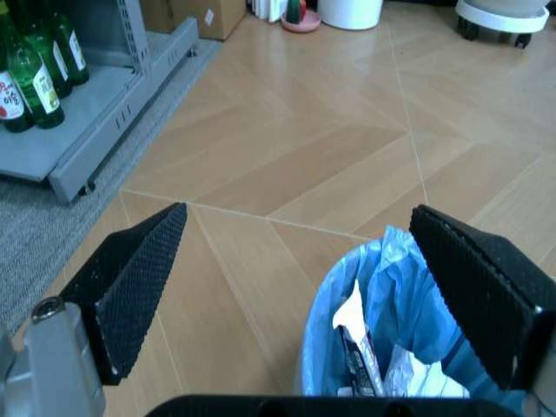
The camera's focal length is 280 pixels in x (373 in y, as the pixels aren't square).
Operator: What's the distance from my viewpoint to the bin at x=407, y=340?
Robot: around 35.7 centimeters
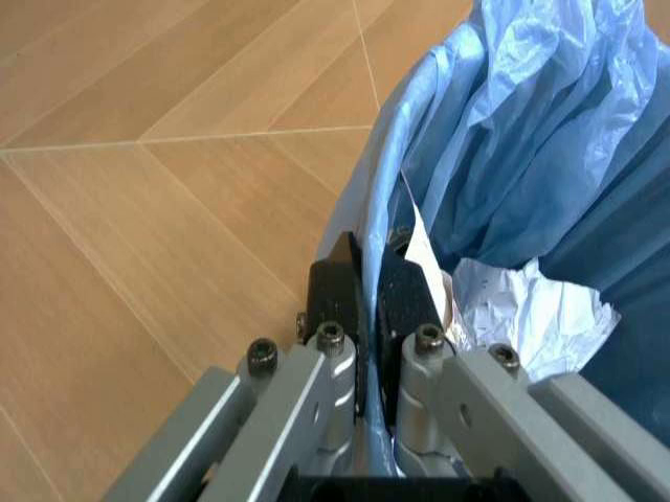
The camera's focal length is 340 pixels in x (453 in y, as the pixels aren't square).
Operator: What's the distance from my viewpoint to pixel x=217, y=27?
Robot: around 63.4 centimeters
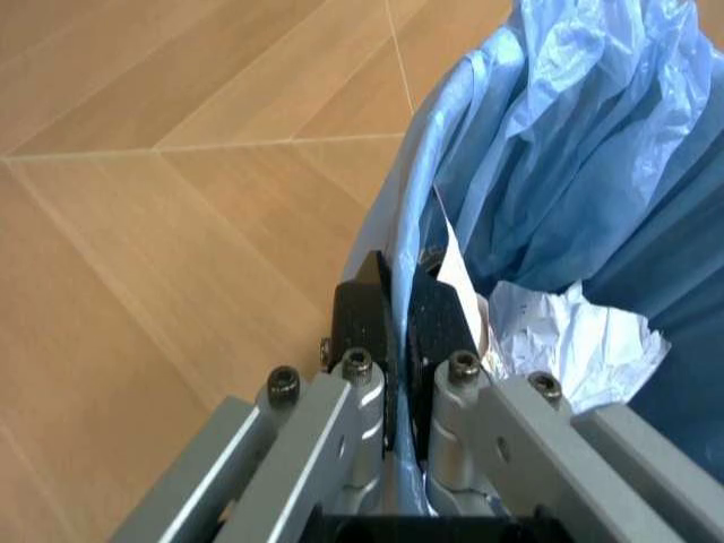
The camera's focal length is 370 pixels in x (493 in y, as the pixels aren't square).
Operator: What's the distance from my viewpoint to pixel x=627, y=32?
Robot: around 13.8 centimeters
